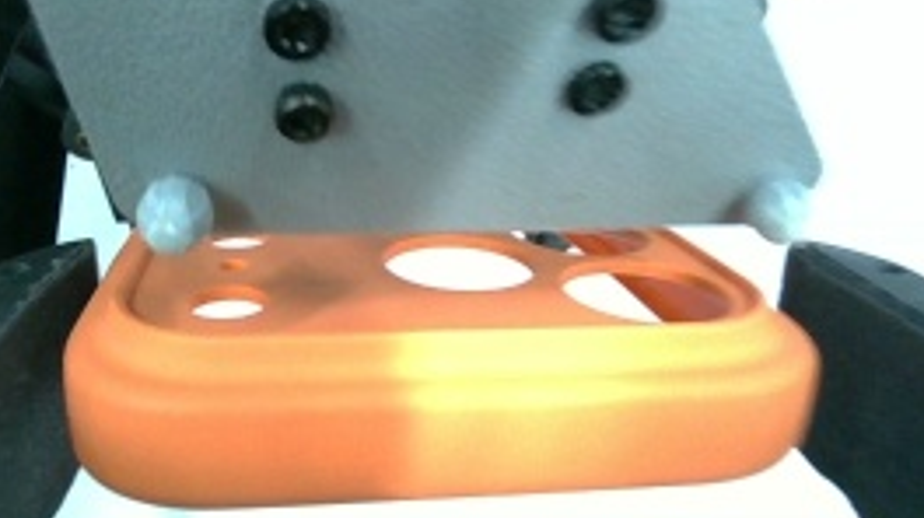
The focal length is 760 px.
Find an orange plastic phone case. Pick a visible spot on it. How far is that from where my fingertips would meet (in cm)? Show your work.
Where the fingertips would meet: pixel (426, 271), depth ≈ 11.2 cm
Orange plastic phone case: pixel (390, 390), depth ≈ 6.5 cm
Ahead = object depth - fingertip depth = 6.5 - 11.2 = -4.7 cm
Right of the fingertips ≈ -0.7 cm
Down from the fingertips ≈ 0.7 cm
Distance = sqrt(ahead^2 + right^2 + down^2) = sqrt((-4.7)^2 + (-0.7)^2 + 0.7^2) = 4.8 cm
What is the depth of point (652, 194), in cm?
6.0
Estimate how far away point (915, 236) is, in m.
0.27
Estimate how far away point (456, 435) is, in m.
0.07
